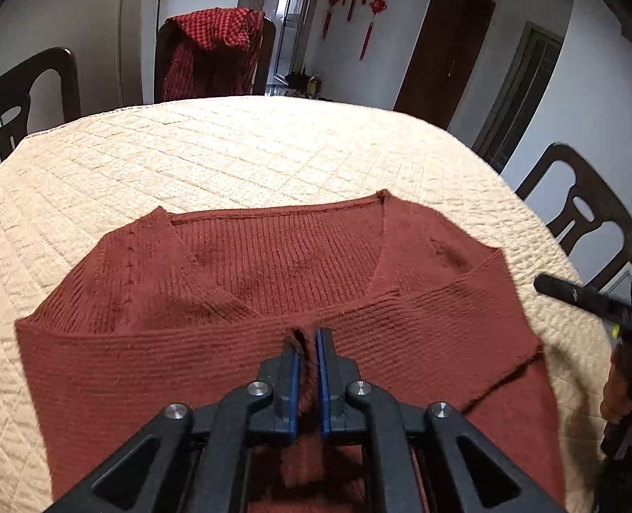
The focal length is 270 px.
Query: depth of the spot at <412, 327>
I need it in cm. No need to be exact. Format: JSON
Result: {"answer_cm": 15}
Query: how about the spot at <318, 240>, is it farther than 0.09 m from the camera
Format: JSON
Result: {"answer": true}
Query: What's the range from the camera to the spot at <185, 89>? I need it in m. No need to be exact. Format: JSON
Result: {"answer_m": 0.65}
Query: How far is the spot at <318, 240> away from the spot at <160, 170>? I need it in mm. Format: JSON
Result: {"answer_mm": 170}
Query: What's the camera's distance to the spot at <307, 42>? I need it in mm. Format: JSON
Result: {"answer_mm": 2503}
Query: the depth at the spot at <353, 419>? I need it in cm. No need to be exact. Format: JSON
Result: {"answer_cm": 7}
